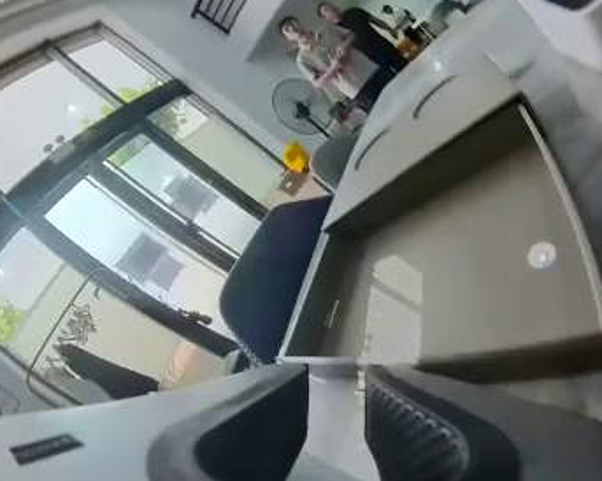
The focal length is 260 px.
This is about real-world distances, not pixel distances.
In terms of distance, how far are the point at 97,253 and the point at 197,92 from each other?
2471 mm

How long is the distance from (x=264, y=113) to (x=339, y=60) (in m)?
1.923

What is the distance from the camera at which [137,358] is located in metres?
1.956

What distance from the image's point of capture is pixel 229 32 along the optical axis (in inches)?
144.95

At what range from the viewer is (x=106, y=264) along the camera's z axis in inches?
82.63

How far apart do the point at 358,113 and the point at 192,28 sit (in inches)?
117.82

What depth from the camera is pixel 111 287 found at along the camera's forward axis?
6.607 feet

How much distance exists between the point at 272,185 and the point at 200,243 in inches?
52.01

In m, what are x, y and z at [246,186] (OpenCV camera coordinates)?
(-0.685, -0.664, 3.292)

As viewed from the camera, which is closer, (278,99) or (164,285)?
(164,285)

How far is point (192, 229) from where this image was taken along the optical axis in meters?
2.655

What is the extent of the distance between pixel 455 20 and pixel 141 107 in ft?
11.510

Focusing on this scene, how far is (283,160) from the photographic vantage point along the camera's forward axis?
12.054 ft

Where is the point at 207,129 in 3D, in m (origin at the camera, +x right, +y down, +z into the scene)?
(-1.257, -1.459, 3.340)

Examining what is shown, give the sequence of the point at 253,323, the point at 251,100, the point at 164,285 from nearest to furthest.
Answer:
the point at 253,323 < the point at 164,285 < the point at 251,100

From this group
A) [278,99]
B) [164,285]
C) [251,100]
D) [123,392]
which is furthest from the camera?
[251,100]

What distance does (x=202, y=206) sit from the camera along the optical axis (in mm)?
2854

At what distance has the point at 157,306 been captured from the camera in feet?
7.098

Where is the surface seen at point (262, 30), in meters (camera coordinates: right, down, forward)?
(-0.676, -3.135, 3.403)

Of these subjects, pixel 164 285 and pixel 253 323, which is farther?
pixel 164 285

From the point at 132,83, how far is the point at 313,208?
12.928 ft

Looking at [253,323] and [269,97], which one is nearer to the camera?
[253,323]

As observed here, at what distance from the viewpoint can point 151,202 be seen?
2.542 meters
